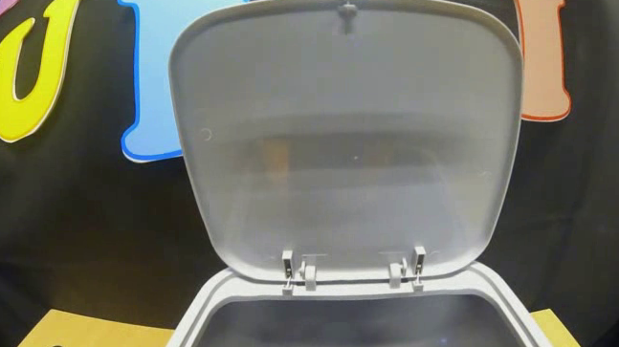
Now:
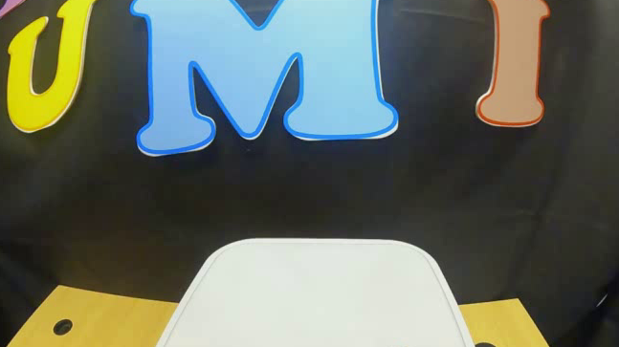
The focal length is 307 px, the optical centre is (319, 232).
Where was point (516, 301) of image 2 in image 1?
[548, 311]
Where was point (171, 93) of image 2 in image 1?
[159, 88]
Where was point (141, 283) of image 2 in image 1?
[135, 308]
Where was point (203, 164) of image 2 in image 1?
hidden
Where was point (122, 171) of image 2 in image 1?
[108, 182]
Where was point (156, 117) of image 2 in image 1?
[142, 117]
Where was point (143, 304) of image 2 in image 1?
[138, 331]
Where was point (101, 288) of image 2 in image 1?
[95, 312]
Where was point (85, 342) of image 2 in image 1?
out of view
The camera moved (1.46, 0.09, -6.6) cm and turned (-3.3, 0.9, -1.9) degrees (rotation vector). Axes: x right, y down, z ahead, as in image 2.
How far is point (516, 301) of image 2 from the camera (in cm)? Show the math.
In image 1: (548, 311)
Lens distortion: too large to triangulate
Depth by eye: about 57.6 cm
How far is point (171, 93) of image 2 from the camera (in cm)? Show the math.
In image 1: (159, 88)
Lens distortion: too large to triangulate
Depth by eye: about 32.7 cm
